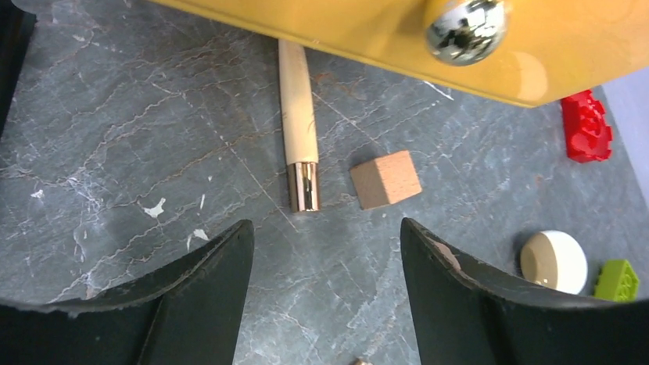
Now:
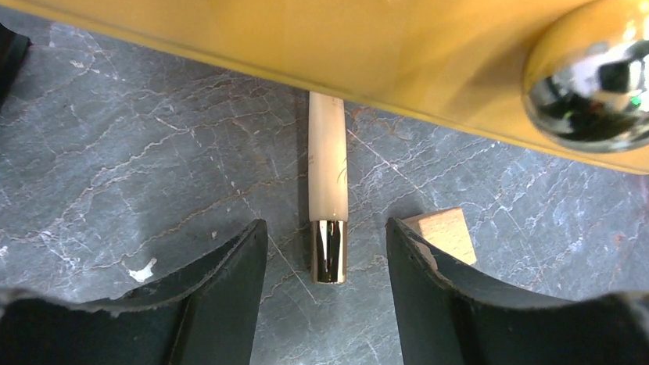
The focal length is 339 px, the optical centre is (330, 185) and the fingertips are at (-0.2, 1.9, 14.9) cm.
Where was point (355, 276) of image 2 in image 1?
[327, 210]
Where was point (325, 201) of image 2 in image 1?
[299, 147]
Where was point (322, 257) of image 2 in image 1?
[299, 193]
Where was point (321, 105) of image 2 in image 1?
[290, 68]
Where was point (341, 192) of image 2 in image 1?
[311, 140]
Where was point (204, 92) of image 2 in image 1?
[190, 62]
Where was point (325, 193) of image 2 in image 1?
[298, 141]
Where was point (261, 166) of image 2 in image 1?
[243, 123]
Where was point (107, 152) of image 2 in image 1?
[114, 112]
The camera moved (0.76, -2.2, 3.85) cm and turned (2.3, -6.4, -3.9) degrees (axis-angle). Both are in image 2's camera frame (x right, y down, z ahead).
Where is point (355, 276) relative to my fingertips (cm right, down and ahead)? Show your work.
Same point in image 1: (327, 210)
Lens distortion: small
Corrected for the turn = (327, 210) rotated by (-2.3, 6.4, 3.9) degrees = (363, 225)
Disparity in y = 225 − 276 = -51 px
Pixels from centre = 225 − 185 = 40 px
Depth = (focal length × move down − pixels from centre × move ahead) ÷ disparity = (339 × (-2.2) − 40 × 3.85) ÷ (-51) = (-745.8 − 154) ÷ (-51) = -899.8 ÷ (-51) = 17.6 cm
Right of the camera = (x − centre x) × depth ÷ focal length = (355 − 330) × 17.6 ÷ 339 = 1.3 cm
Down from the camera = (y − centre y) × depth ÷ focal length = (276 − 185) × 17.6 ÷ 339 = 4.7 cm
From the fingertips = (right, down, depth) − fingertips = (1.3, 4.7, 17.6) − (-0.2, 1.9, 14.9) = (1.5, 2.8, 2.7) cm
Between the fingers? no
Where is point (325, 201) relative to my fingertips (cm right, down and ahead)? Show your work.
Same point in image 1: (299, 147)
Lens distortion: small
Corrected for the turn = (299, 147) rotated by (-2.3, 6.4, 3.9) degrees = (339, 160)
Disparity in y = 160 − 201 = -41 px
Pixels from centre = 160 − 185 = -25 px
Depth = (focal length × move down − pixels from centre × move ahead) ÷ disparity = (339 × (-2.2) − (-25) × 3.85) ÷ (-41) = (-745.8 − (-96.25)) ÷ (-41) = -649.55 ÷ (-41) = 15.8 cm
Right of the camera = (x − centre x) × depth ÷ focal length = (325 − 330) × 15.8 ÷ 339 = -0.2 cm
Down from the camera = (y − centre y) × depth ÷ focal length = (201 − 185) × 15.8 ÷ 339 = 0.7 cm
From the fingertips = (right, down, depth) − fingertips = (-0.2, 0.7, 15.8) − (-0.2, 1.9, 14.9) = (0.0, -1.2, 0.9) cm
Between the fingers? maybe
